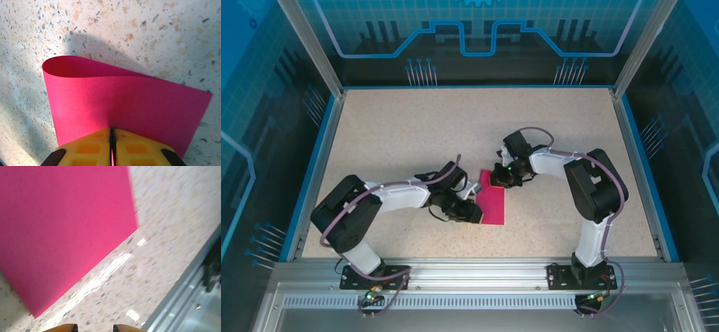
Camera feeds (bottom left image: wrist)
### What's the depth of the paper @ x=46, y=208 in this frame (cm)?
About 9.2 cm.

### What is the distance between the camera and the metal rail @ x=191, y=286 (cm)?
Depth: 27.7 cm.

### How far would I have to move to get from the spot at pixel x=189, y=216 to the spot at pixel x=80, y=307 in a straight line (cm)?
Just about 15.0 cm.

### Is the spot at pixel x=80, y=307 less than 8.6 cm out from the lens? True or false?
false

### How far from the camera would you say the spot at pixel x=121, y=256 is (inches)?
5.7 in, roughly.

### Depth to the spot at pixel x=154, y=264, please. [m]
It's roughly 0.185 m from the lens.

